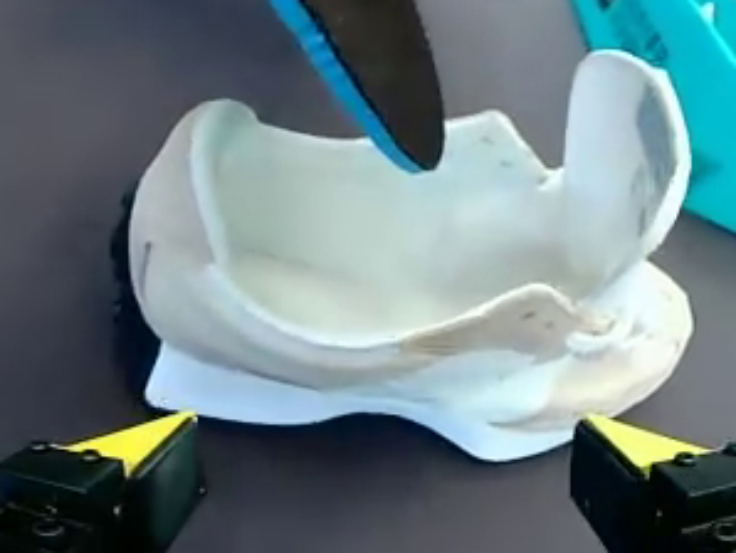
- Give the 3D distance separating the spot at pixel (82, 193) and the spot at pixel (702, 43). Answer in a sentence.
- A string stretched from the spot at pixel (82, 193) to the spot at pixel (702, 43) would measure 0.445m.
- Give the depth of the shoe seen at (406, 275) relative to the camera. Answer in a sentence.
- By my estimate, the shoe seen at (406, 275) is 0.218m from the camera.
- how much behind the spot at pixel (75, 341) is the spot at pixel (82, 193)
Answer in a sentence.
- How much farther the spot at pixel (82, 193) is than the spot at pixel (75, 341) from the camera: 0.034m.
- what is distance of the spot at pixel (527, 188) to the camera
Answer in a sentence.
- The depth of the spot at pixel (527, 188) is 0.198m.
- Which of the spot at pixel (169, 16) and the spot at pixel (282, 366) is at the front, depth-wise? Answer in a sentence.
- Of the spot at pixel (169, 16) and the spot at pixel (282, 366), the lower depth value goes to the spot at pixel (282, 366).
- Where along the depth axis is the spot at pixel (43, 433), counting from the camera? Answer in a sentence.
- Seen from the camera, the spot at pixel (43, 433) lies at a depth of 0.179m.
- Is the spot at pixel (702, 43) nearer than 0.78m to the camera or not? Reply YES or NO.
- YES.
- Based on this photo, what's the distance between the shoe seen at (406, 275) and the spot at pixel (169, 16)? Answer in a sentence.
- The straight-line distance between the shoe seen at (406, 275) and the spot at pixel (169, 16) is 0.265m.
